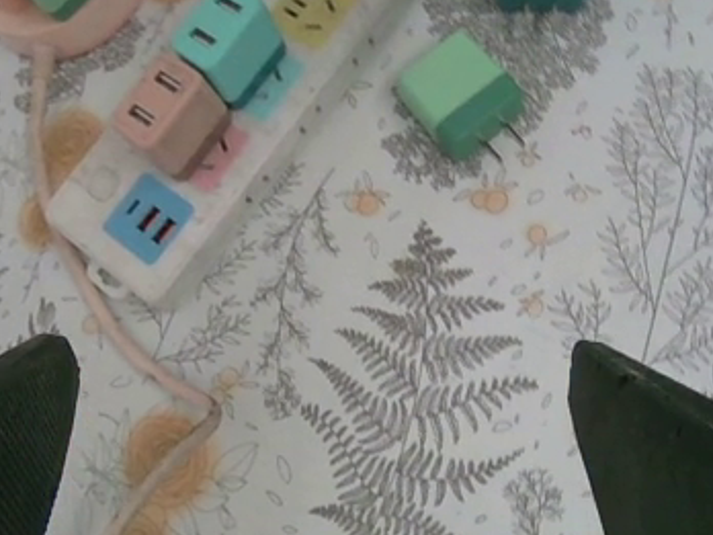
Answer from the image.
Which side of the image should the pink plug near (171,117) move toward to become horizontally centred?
right

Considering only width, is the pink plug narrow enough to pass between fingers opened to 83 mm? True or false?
true

